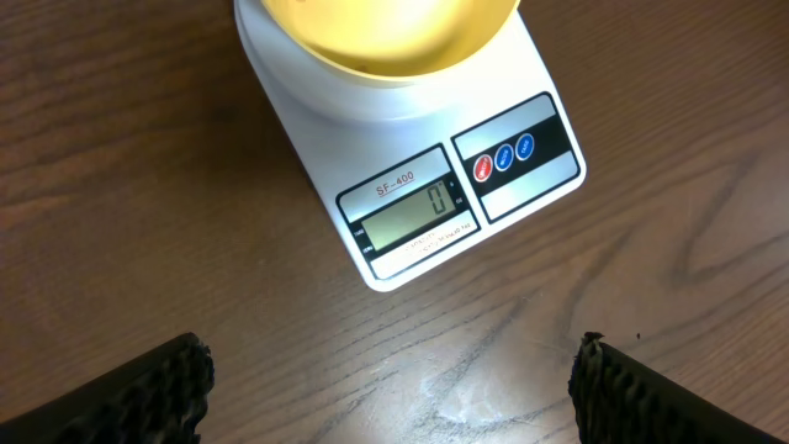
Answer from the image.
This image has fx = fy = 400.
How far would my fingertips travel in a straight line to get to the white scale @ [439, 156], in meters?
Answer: About 0.151 m from the white scale @ [439, 156].
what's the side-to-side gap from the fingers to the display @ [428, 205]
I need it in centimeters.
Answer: 1.8 cm to the right to line up with the display @ [428, 205].
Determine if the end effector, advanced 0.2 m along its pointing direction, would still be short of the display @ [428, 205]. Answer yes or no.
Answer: No
